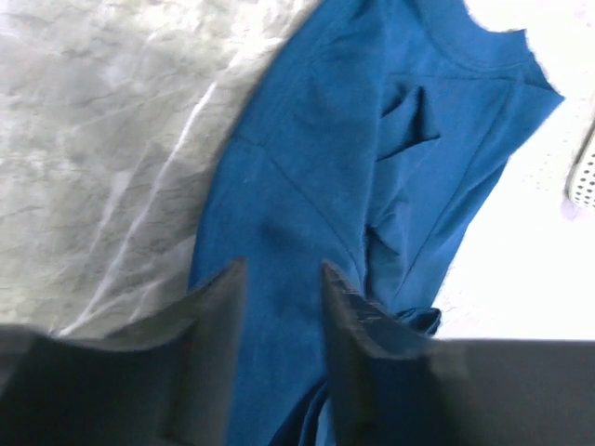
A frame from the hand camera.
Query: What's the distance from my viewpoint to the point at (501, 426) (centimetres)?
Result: 2.9 centimetres
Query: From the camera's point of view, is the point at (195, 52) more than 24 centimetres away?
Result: No
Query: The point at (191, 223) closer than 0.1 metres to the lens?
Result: No
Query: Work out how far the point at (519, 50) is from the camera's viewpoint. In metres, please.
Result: 0.272 metres
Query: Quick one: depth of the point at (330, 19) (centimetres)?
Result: 15.5 centimetres
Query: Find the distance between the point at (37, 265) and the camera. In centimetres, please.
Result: 13.2 centimetres
